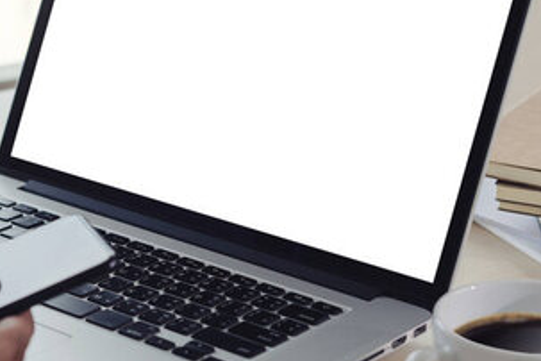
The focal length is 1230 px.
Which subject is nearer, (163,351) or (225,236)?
(163,351)

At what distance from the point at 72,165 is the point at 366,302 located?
0.31m

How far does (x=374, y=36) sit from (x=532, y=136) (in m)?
0.24

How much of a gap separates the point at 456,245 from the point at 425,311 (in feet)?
0.16

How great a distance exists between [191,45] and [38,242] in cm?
26

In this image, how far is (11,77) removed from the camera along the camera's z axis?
1615 mm

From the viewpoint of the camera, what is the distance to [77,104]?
1020 mm

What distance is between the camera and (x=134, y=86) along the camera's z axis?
3.26 ft

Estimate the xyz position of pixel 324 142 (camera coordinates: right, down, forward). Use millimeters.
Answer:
(38, -28, 881)

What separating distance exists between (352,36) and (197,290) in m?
0.21

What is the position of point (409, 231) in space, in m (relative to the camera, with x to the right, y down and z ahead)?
(0.09, 0.03, 0.83)

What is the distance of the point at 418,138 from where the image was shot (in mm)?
840

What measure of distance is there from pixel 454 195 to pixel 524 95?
59 cm

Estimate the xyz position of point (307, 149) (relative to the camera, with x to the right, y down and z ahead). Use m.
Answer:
(0.03, -0.02, 0.89)

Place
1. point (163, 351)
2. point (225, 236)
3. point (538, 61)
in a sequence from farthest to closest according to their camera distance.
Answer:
point (538, 61) > point (225, 236) > point (163, 351)

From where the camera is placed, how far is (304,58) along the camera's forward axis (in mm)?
911

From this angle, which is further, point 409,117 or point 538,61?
point 538,61

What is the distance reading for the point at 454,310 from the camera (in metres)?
0.75

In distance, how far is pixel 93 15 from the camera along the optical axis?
1035 mm

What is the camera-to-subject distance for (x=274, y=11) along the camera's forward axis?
3.06 ft

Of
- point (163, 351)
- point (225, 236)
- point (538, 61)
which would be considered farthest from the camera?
point (538, 61)

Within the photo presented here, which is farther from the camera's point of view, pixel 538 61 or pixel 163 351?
pixel 538 61

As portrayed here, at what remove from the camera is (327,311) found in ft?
2.69
